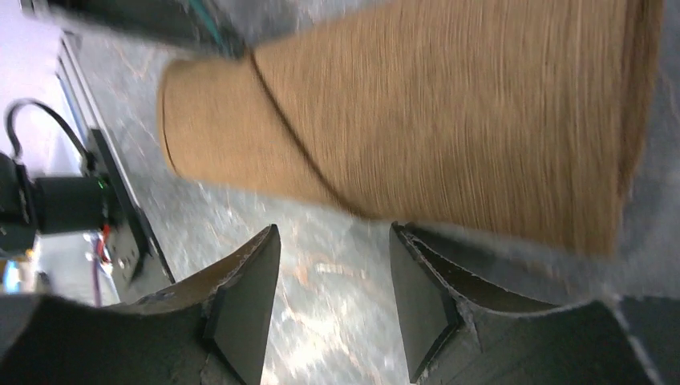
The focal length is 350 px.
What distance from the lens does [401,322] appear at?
122 mm

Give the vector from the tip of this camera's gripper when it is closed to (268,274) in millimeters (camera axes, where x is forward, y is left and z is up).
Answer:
(-30, 22, -11)

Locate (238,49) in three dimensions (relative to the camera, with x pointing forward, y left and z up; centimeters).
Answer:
(17.8, 5.1, 7.5)

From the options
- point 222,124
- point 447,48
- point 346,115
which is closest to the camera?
point 447,48

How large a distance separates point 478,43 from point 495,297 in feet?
0.23

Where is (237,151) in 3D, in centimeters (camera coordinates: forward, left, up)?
(18.4, 5.3, 2.2)

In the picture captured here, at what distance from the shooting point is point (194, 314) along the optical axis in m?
0.06

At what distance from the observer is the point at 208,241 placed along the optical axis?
0.861 ft

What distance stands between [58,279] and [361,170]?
2.306 ft

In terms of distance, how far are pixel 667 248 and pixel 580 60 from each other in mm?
60

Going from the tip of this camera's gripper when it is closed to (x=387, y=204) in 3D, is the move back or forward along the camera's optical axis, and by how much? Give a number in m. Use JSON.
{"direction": "back", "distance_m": 0.019}

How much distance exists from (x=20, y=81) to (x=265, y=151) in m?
0.59

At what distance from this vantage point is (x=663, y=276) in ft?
0.32

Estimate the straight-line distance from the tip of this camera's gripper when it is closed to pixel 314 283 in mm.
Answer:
52

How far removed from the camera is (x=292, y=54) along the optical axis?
15.3 cm

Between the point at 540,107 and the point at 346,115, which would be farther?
the point at 346,115

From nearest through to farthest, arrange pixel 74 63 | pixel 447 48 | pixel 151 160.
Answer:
pixel 447 48
pixel 151 160
pixel 74 63

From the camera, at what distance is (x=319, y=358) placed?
0.621ft

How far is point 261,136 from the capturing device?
169 mm

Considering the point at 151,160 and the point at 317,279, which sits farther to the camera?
the point at 151,160

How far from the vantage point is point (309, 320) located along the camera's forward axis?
7.60 inches

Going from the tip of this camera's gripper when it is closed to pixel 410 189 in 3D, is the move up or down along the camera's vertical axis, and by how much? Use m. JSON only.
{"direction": "up", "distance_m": 0.018}

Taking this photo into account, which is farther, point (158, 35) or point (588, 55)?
point (158, 35)

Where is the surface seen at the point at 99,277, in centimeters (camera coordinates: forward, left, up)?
(43.4, 30.2, -10.6)

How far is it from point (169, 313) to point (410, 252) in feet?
0.24

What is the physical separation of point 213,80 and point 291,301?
0.13m

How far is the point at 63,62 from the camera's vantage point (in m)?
0.51
